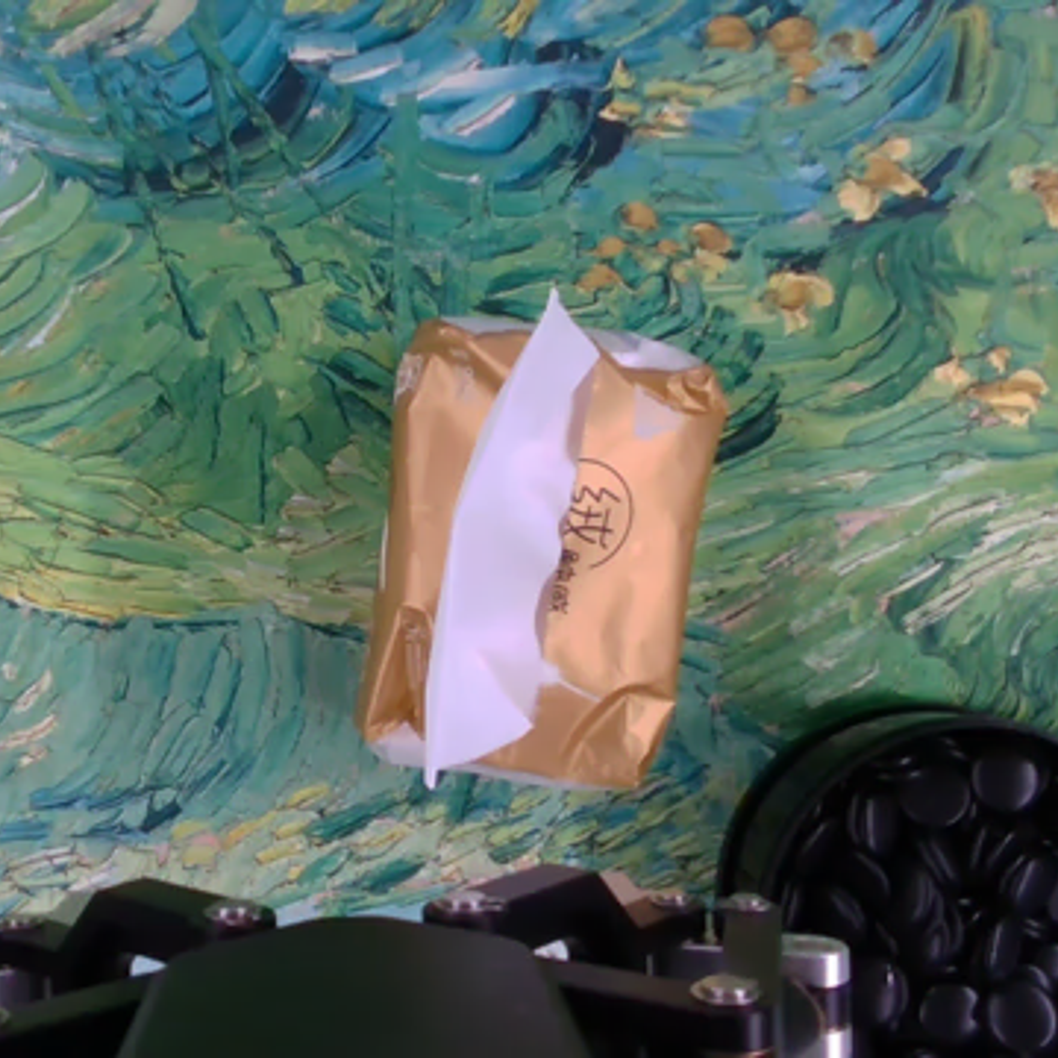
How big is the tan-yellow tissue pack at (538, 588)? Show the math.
Actual size: about 13.3 cm
Endpoints: (516, 775), (570, 320)
Apparent size = sqrt((570 - 516)^2 + (775 - 320)^2) = 458 px
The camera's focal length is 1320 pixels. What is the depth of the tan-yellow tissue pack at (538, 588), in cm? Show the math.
Depth = focal length * actual size / apparent size = 1320 * 13.3 / 458 = 38.3 cm
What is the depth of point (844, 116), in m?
0.44
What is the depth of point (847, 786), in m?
0.40
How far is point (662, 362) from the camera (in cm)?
39.7
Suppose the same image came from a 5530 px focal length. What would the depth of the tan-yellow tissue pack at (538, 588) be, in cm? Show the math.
Depth = focal length * actual size / apparent size = 5530 * 13.3 / 458 = 160.6 cm
